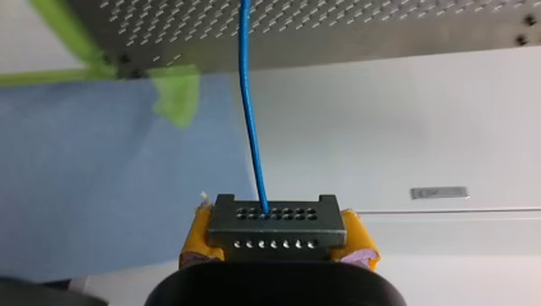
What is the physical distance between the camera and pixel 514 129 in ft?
2.94

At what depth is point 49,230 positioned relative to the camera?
84.7 cm

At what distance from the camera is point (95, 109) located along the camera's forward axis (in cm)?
70.8

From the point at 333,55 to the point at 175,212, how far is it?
0.53 metres

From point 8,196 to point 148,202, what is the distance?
0.911 ft

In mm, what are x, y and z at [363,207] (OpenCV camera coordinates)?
(210, 100, 888)

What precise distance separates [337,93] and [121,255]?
62.9 centimetres

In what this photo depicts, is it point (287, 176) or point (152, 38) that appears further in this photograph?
point (287, 176)

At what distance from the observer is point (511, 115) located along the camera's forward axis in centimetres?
88.4

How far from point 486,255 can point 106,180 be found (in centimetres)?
96.0

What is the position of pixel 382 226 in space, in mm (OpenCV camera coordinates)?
(263, 149, 918)

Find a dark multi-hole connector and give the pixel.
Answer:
(274, 225)

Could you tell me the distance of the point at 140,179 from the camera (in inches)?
31.62

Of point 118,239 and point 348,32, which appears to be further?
point 118,239

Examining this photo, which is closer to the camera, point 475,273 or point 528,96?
point 528,96

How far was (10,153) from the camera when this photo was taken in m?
0.74

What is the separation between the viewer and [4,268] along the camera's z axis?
35.22 inches

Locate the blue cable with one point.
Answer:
[250, 115]

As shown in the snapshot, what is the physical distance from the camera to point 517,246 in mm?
965
